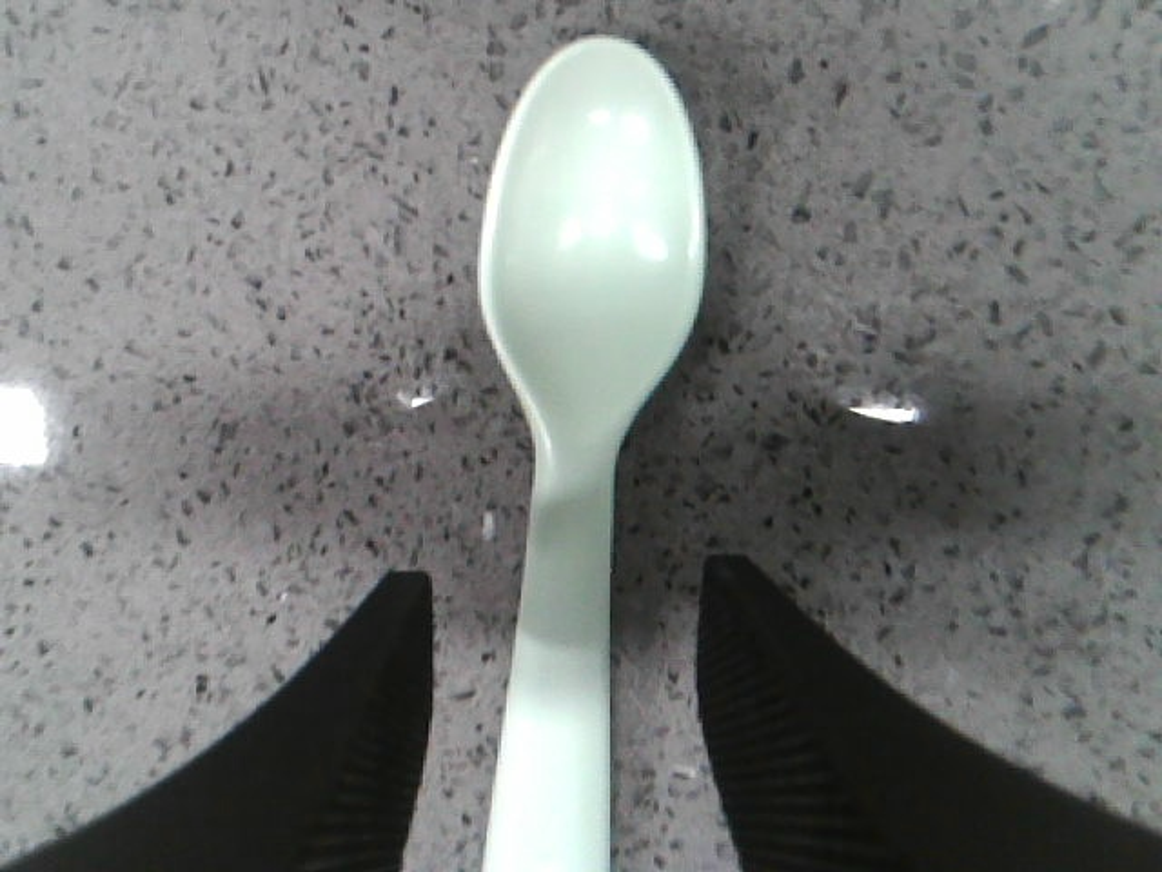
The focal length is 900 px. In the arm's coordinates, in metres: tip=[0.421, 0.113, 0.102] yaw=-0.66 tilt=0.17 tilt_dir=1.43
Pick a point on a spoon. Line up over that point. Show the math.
Spoon: at (594, 217)
Spot straight below the gripper: (569, 544)
Gap right in the image ≈ 0.002 m
Gap up in the image ≈ 0.052 m
Image right, in the arm's axes = (cos(yaw), sin(yaw)) = (cos(-0.66), sin(-0.66)) = (0.790, -0.613)
Image up, in the arm's axes = (-sin(yaw), cos(yaw)) = (0.613, 0.790)
Move = gap right × image right + gap up × image up = 0.002 × (0.790, -0.613) + 0.052 × (0.613, 0.790) = (0.033, 0.040) m
Target = tip + move = (0.421, 0.113) + (0.033, 0.040) = (0.454, 0.153) m
Length of the move = √(0.033² + 0.040²) = 0.052 m
Lined up before the move (within 0.02 m)? 0.052 ≥ 0.02, so no
